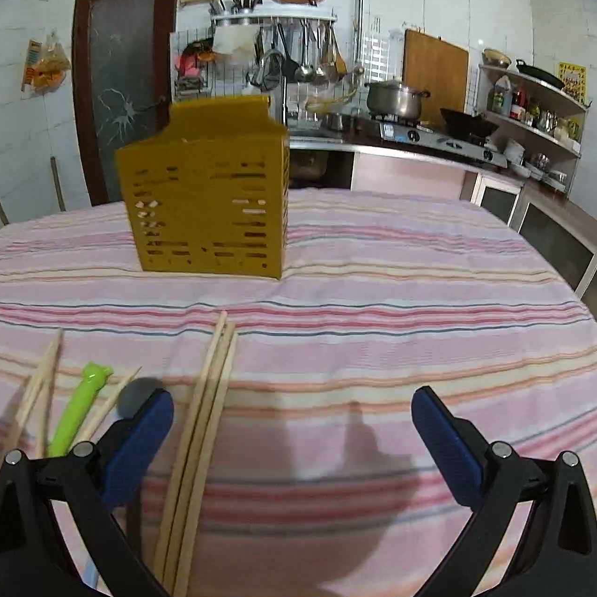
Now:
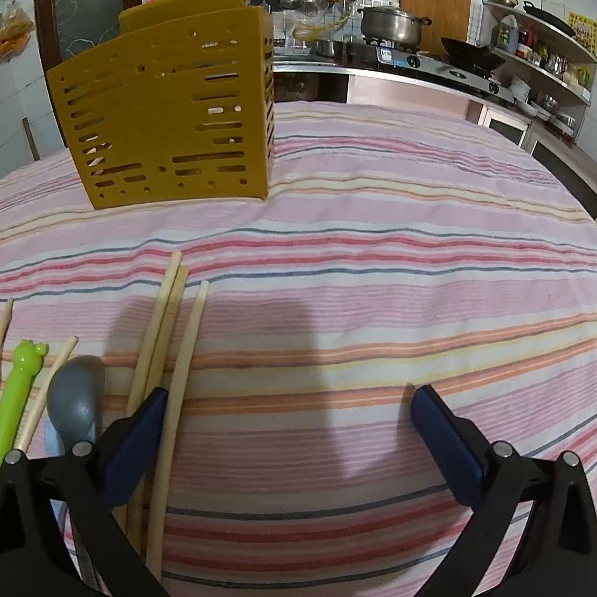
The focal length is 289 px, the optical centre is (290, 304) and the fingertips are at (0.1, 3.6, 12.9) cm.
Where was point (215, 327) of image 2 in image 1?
[243, 364]
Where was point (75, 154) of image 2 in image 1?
[134, 225]
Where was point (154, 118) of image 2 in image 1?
[202, 210]
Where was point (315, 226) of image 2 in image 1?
[314, 302]
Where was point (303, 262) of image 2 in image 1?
[305, 327]
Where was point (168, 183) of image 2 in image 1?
[208, 260]
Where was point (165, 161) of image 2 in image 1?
[207, 244]
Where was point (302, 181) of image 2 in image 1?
[307, 267]
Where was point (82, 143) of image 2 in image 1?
[141, 219]
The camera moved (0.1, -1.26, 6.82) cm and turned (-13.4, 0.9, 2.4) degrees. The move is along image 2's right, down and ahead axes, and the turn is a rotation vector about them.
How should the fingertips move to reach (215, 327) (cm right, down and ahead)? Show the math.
Match in image 1: (243, 364)
Lens distortion: too large to triangulate
Depth by eye: about 12.4 cm
Right of the camera = (x - centre x) * depth / focal length = (215 - 290) * 12.4 / 289 = -3.2 cm
Down from the camera = (y - centre y) * depth / focal length = (327 - 304) * 12.4 / 289 = 1.0 cm
From the fingertips = (right, down, depth) - fingertips = (-3.2, 1.0, 12.4) - (0.1, 3.6, 12.9) = (-3.3, -2.6, -0.5) cm
Between the fingers? no
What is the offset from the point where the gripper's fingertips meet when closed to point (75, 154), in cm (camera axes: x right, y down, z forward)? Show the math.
Match in image 1: (134, 225)
Lens distortion: too large to triangulate
Depth by eye: about 14.8 cm
Right of the camera: about -16.1 cm
Down from the camera: about -11.2 cm
From the fingertips = (right, down, depth) - fingertips = (-16.1, -11.2, 14.8) - (0.1, 3.6, 12.9) = (-16.2, -14.8, 1.9) cm
Between the fingers? no
